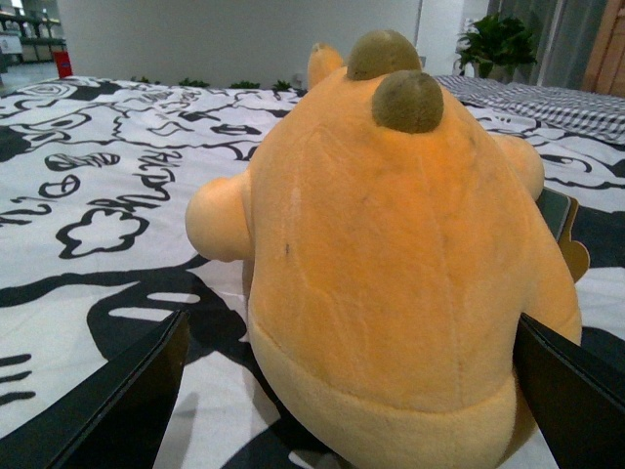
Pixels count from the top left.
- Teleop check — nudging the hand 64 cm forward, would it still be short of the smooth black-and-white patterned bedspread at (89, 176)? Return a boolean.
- false
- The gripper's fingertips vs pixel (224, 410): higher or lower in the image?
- higher
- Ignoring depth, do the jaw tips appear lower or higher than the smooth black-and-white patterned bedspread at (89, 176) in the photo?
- lower
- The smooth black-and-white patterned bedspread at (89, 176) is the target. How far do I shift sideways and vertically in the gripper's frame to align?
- left 24.5 cm, down 7.8 cm
